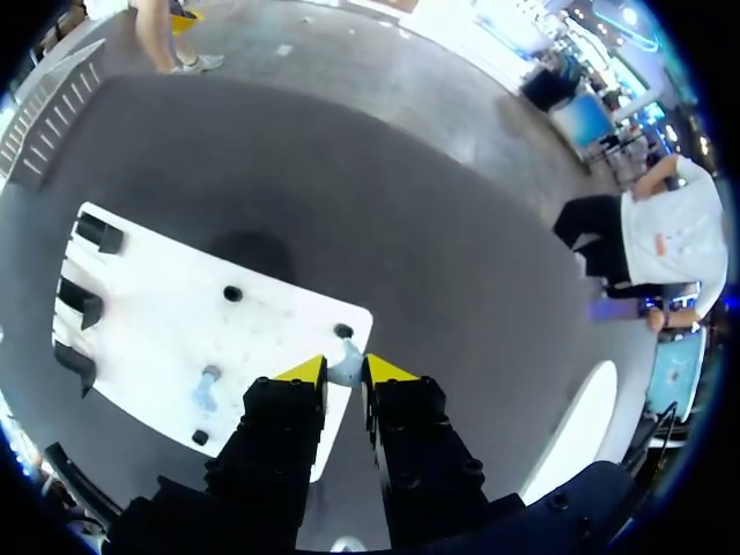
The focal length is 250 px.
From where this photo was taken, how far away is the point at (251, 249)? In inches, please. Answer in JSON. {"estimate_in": 6.5}
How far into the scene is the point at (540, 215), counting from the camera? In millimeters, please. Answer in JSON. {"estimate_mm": 256}
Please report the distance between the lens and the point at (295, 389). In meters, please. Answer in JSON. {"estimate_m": 0.082}
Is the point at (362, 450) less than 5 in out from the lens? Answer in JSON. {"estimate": false}
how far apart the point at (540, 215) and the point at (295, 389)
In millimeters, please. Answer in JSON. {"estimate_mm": 344}
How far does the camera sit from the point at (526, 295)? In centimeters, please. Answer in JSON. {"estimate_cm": 22.5}
